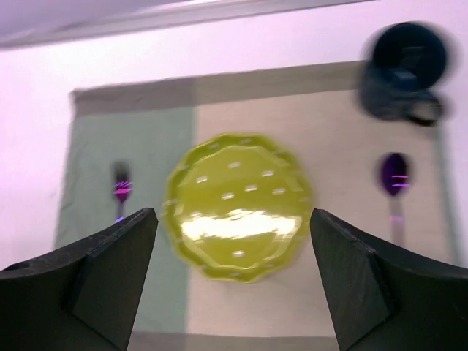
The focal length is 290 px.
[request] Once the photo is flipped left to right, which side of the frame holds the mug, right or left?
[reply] left
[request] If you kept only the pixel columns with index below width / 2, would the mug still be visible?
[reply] no
